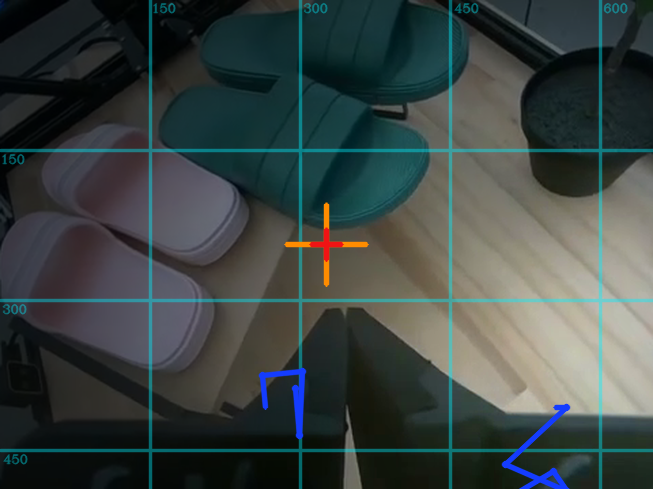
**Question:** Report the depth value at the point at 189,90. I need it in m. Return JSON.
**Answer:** {"value_m": 0.429}

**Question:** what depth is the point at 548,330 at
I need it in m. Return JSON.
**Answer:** {"value_m": 0.418}

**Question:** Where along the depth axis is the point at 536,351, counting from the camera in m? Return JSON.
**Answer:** {"value_m": 0.413}

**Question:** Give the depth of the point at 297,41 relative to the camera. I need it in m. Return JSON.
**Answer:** {"value_m": 0.423}

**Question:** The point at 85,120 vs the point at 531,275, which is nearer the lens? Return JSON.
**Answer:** {"value": "point at 531,275"}

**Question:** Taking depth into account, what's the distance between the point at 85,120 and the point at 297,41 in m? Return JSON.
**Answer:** {"value_m": 0.525}

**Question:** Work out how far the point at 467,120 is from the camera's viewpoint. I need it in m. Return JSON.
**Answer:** {"value_m": 0.538}

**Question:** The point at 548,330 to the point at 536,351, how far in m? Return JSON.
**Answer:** {"value_m": 0.023}

